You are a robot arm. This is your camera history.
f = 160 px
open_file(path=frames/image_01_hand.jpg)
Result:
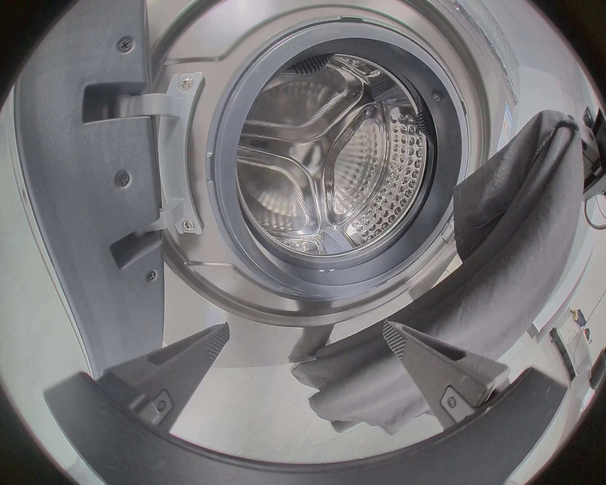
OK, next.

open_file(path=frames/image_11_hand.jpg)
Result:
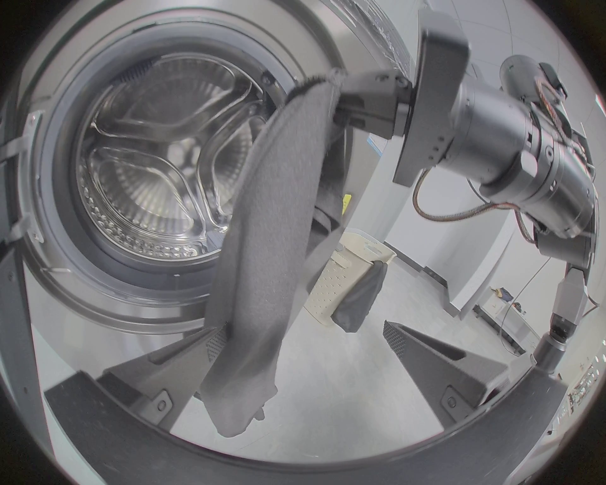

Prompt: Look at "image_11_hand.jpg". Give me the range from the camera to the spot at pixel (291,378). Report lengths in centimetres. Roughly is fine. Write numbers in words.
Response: Forty-two centimetres

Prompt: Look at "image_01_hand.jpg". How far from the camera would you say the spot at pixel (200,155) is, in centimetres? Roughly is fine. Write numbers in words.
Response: Ten centimetres

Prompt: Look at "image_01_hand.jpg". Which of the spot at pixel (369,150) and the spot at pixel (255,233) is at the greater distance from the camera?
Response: The spot at pixel (369,150)

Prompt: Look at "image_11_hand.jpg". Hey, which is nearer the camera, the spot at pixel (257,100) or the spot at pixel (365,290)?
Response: The spot at pixel (257,100)

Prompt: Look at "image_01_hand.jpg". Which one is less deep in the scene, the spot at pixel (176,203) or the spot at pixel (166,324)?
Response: The spot at pixel (176,203)

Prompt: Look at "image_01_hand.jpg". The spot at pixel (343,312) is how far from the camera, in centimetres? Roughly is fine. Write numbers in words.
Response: Twenty-seven centimetres

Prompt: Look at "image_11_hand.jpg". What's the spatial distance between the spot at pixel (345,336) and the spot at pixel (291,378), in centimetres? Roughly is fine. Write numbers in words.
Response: Thirty-two centimetres

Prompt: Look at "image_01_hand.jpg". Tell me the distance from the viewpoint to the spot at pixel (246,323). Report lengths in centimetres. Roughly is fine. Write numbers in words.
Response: Twenty-two centimetres

